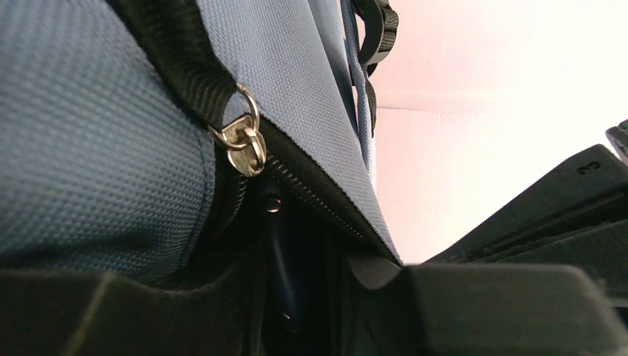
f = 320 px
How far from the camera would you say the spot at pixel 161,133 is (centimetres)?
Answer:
5.9 cm
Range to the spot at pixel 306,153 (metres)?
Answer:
0.079 m
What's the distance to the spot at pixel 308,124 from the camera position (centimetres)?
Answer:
8.4 cm
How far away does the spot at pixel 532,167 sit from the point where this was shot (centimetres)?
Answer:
54.6 cm
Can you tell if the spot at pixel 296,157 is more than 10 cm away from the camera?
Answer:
no
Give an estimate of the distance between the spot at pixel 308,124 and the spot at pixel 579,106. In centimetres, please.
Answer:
63.3 cm
